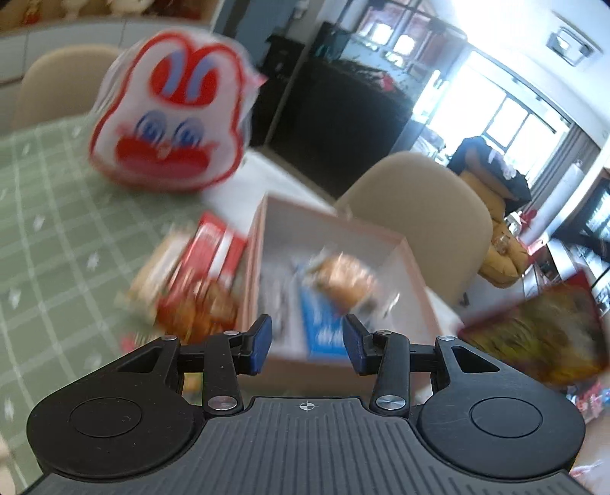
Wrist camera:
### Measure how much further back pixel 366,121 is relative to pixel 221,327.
1.591 meters.

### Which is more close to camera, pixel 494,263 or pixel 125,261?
Pixel 125,261.

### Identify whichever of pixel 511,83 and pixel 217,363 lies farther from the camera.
Pixel 511,83.

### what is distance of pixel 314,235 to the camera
0.358 meters.

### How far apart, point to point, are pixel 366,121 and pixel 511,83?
3.279 meters.

